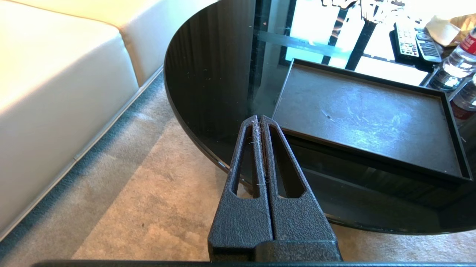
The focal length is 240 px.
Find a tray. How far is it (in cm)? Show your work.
Position in the image: (379, 119)
Endpoints: (278, 100), (460, 142)
Size in the image = sqrt((460 - 278)^2 + (142 - 100)^2) = 187 px
Real size ≈ 35.1 cm
Depth = focal length * real size / size in the image = 240 * 35.1 / 187 = 45.0 cm
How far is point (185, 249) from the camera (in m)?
0.74
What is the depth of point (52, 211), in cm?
83.0
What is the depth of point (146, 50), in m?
0.94
